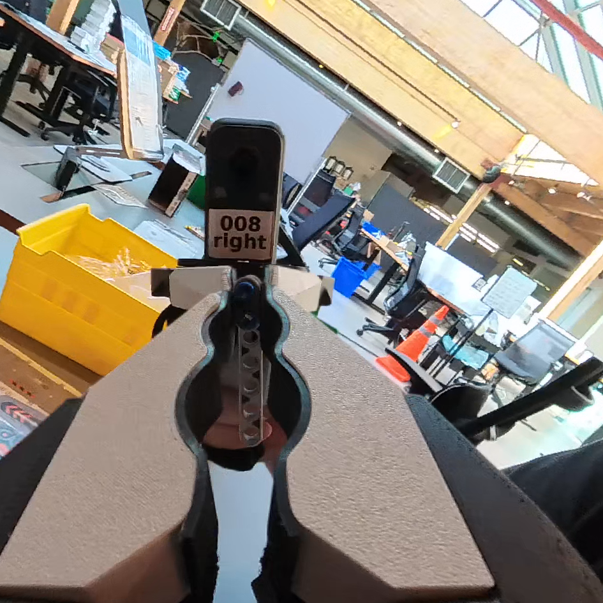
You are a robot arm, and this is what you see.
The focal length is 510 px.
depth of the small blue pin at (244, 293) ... 14.2 cm
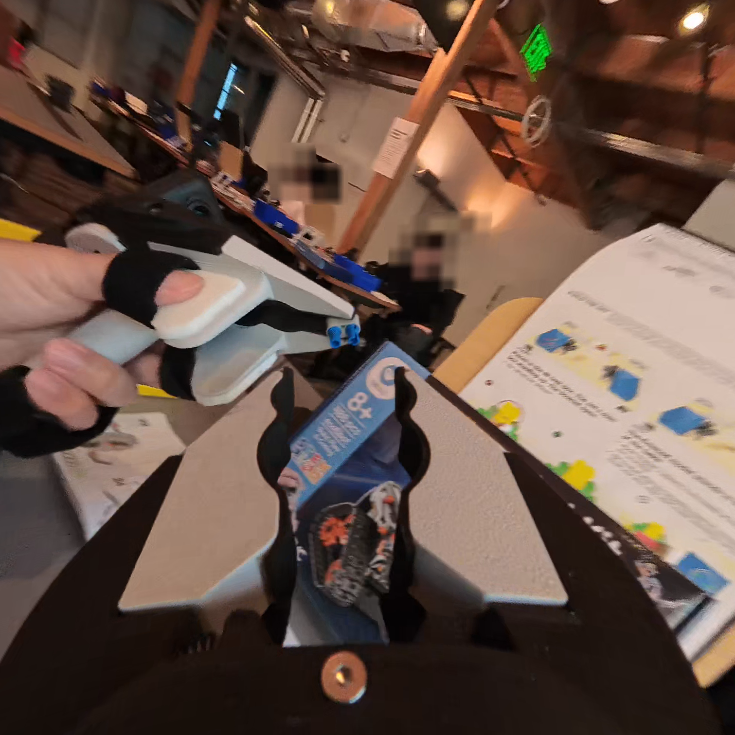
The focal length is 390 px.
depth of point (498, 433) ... 33.6 cm
